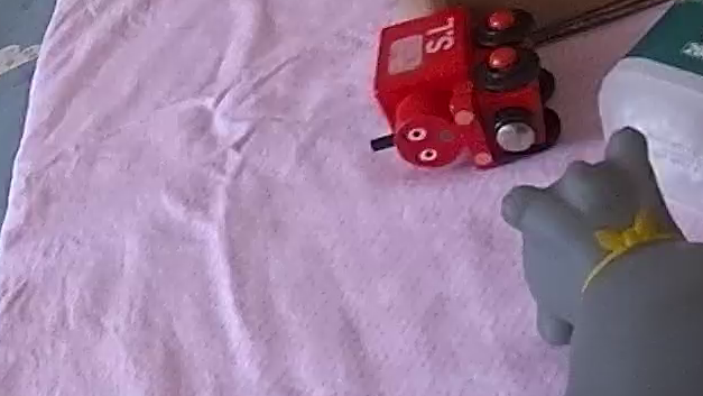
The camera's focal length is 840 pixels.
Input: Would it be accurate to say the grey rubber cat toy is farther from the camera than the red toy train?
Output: No
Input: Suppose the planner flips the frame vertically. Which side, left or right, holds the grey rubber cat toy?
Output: Right
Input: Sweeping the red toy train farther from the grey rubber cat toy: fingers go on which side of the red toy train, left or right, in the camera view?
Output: Right
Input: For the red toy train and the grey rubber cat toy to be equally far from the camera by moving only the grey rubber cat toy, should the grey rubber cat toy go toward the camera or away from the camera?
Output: Away from the camera
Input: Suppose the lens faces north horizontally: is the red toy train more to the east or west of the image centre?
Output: East
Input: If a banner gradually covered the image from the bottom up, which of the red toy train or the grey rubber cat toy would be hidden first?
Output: The grey rubber cat toy
